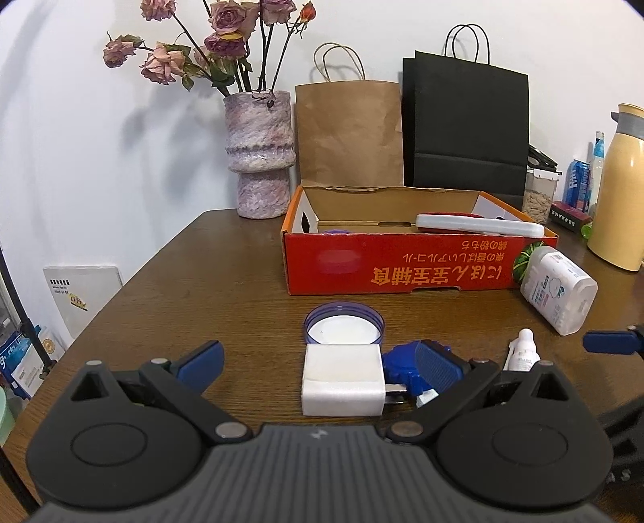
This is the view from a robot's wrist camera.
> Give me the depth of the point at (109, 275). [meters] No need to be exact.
around 0.74 m
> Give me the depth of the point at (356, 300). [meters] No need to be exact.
around 0.31 m
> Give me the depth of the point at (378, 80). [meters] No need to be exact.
around 0.52 m
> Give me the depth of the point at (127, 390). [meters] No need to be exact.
around 0.08 m
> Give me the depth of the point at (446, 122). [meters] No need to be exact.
around 0.46 m
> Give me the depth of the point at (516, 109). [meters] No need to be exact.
around 0.43 m
